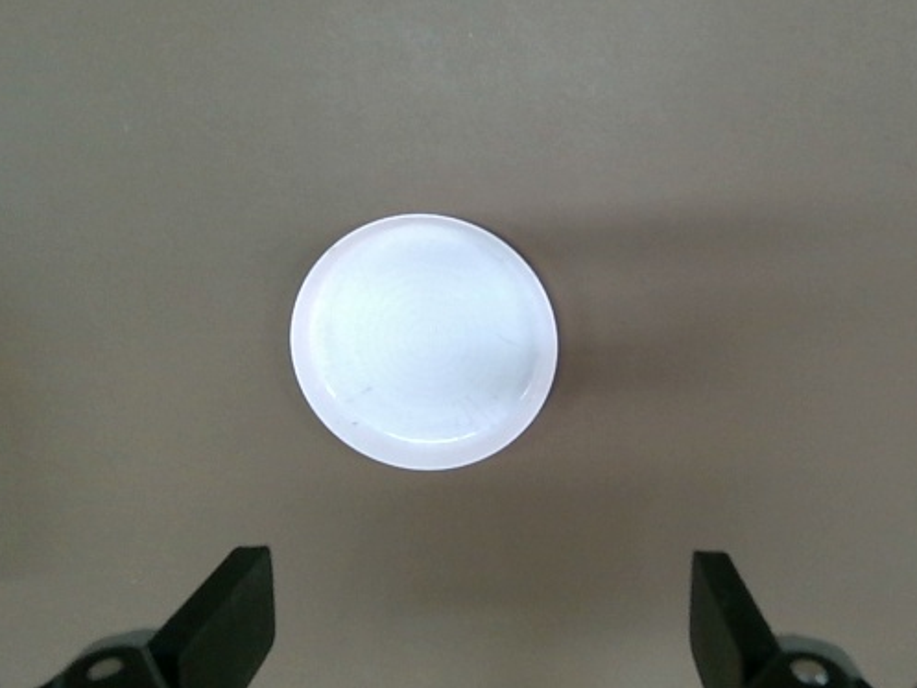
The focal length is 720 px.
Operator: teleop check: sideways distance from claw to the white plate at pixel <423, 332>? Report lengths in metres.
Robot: My estimate is 0.066 m to the left.
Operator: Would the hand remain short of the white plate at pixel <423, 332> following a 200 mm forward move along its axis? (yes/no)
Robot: yes
